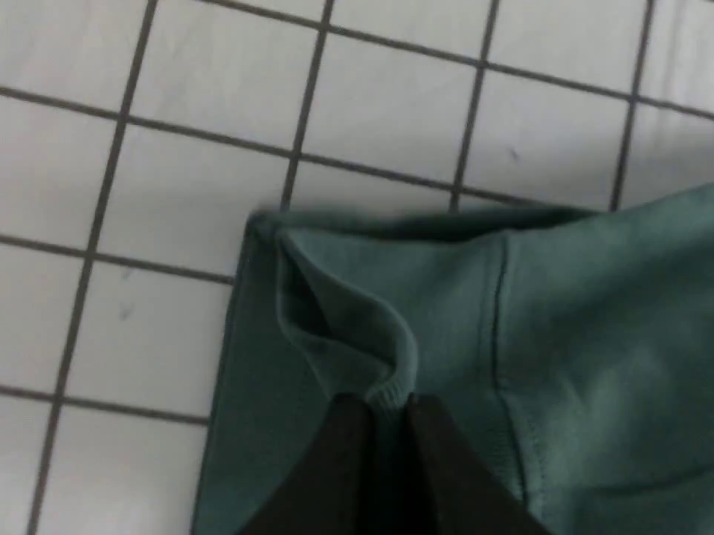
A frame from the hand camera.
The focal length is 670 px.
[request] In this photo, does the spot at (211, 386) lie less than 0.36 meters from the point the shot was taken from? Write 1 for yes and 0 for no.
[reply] 1
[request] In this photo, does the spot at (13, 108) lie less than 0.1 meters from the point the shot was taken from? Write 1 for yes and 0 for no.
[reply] 0
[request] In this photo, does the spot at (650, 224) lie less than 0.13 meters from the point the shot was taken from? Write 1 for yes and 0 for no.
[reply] 0
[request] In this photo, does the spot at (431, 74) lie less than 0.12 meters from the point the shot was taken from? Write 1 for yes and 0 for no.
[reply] 0
